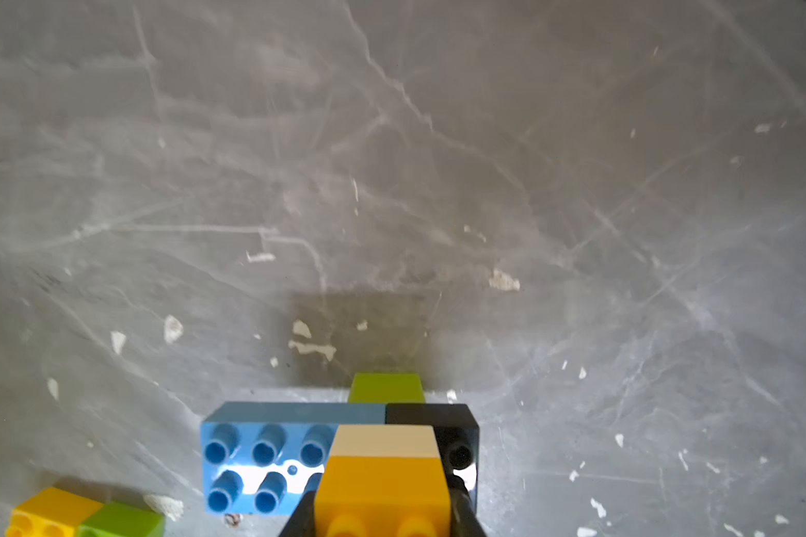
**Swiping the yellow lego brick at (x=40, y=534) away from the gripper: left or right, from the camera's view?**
left

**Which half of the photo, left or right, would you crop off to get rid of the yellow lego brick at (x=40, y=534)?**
left

